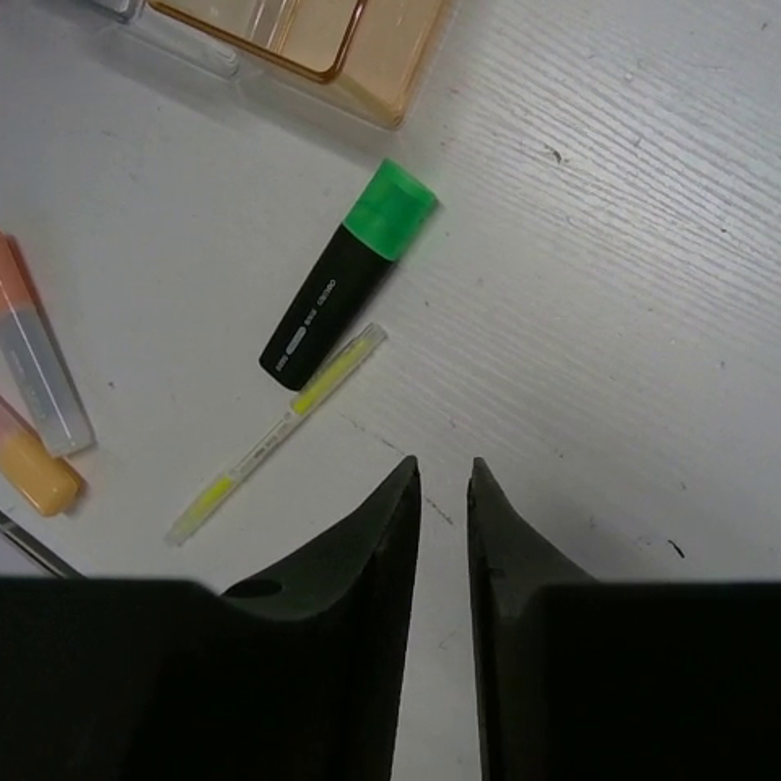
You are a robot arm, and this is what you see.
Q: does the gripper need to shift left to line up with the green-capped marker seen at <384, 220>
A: Yep
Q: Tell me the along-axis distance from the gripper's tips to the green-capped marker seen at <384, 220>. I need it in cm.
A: 13.5
